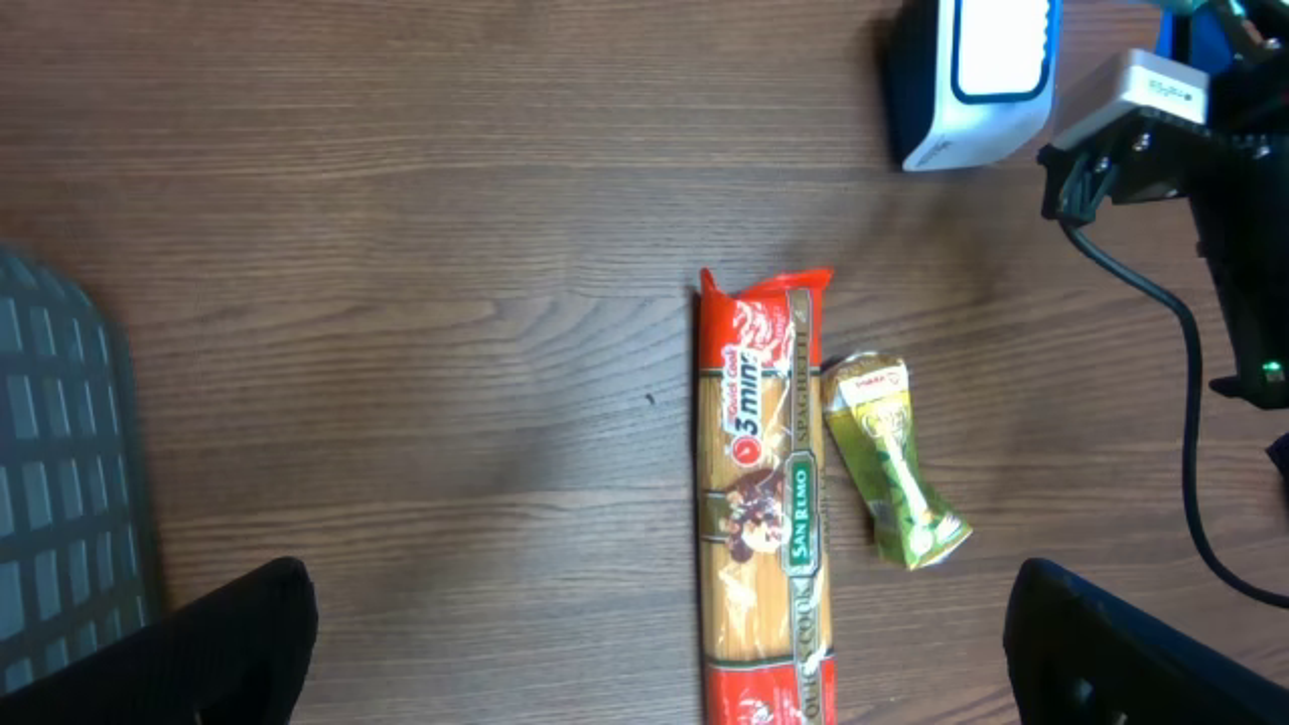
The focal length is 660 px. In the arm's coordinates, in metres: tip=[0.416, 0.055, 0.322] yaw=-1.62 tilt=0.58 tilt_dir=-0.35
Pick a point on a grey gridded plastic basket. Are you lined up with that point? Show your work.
Grey gridded plastic basket: at (77, 540)
Where the gripper would land: (545, 465)
Offset right in the image ≈ -0.207 m
Offset up in the image ≈ -0.029 m
Image right, in the arm's axes = (cos(yaw), sin(yaw)) = (cos(-1.62), sin(-1.62)) = (-0.049, -0.999)
Image up, in the arm's axes = (-sin(yaw), cos(yaw)) = (0.999, -0.049)
Move = offset right * image right + offset up * image up = -0.207 * (-0.049, -0.999) + (-0.029) * (0.999, -0.049) = (-0.019, 0.208) m
New position = tip + move = (0.416, 0.055) + (-0.019, 0.208) = (0.397, 0.263) m
Distance to move = sqrt((-0.019)^2 + 0.208^2) = 0.209 m
Lined up (within 0.02 m)? 0.209 >= 0.02, so no
